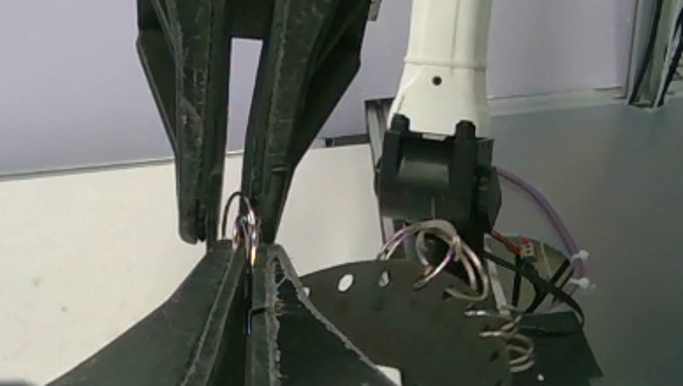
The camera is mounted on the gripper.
From the camera's point of view, is the point at x=639, y=316 or the point at x=104, y=39 farther away?
A. the point at x=104, y=39
B. the point at x=639, y=316
A.
From the camera's point of view, is the point at x=602, y=55 or the point at x=629, y=240 farther away?
A. the point at x=602, y=55
B. the point at x=629, y=240
A.
I'd like the distance from the camera to the point at x=386, y=67.
A. 87.0 centimetres
B. 588.8 centimetres
C. 164.6 centimetres
D. 311.3 centimetres
A.
How far off is the point at x=74, y=99 from whoever took this picture?
A. 162.1 centimetres
B. 86.7 centimetres
B.
what is distance between the point at x=602, y=55 and the point at x=629, y=240
A. 27.6 centimetres
B. 92.6 centimetres
C. 50.5 centimetres
D. 15.0 centimetres
A.
